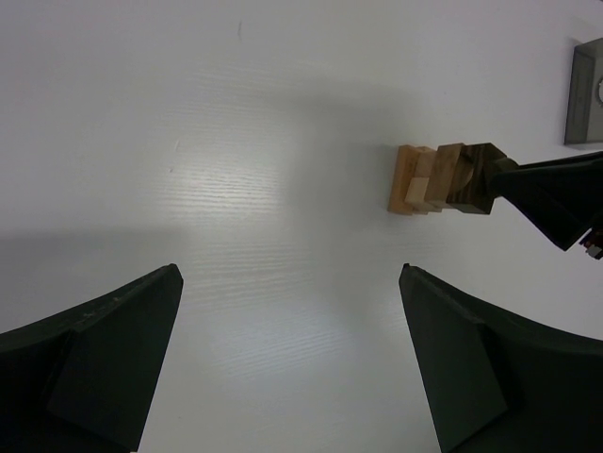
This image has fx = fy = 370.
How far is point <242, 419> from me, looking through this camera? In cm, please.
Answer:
34.4
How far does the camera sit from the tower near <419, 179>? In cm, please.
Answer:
39.4
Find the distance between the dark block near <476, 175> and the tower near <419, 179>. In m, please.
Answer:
0.067
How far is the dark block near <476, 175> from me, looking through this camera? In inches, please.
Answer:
13.3
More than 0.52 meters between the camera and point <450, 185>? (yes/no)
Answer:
no
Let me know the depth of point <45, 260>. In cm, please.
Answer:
25.9
